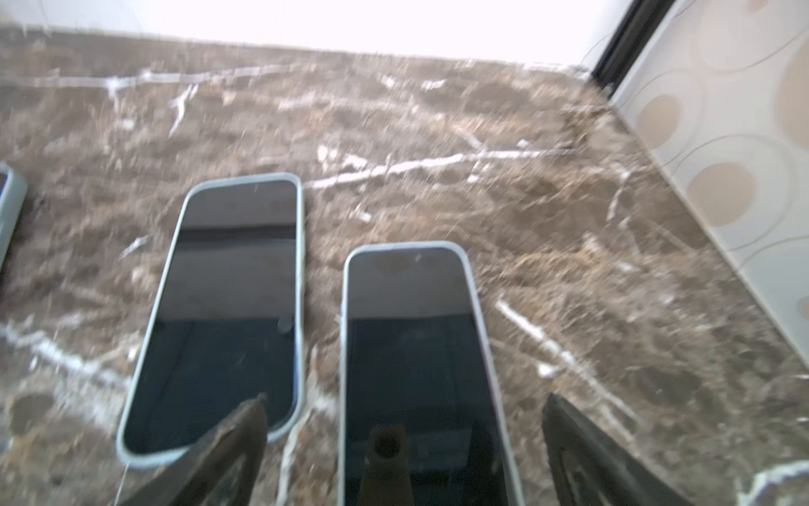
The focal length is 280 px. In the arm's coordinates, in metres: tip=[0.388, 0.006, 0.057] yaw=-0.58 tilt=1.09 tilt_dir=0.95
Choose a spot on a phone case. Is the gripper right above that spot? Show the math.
Phone case: pixel (136, 462)
Going straight down, the gripper lands at: (395, 425)
Offset right in the picture ≈ -0.105 m
Offset up in the picture ≈ -0.011 m
Picture right, in the arm's axes = (cos(yaw), sin(yaw)) = (cos(-0.58), sin(-0.58)) = (0.836, -0.548)
Picture up, in the arm's axes = (-sin(yaw), cos(yaw)) = (0.548, 0.836)
Move = offset right × picture right + offset up × picture up = -0.105 × (0.836, -0.548) + (-0.011) × (0.548, 0.836) = (-0.094, 0.048) m
Target = tip + move = (0.388, 0.006) + (-0.094, 0.048) = (0.294, 0.054) m
Length of the move = √((-0.094)² + 0.048²) = 0.106 m
Lined up (within 0.02 m)? 0.106 ≥ 0.02, so no
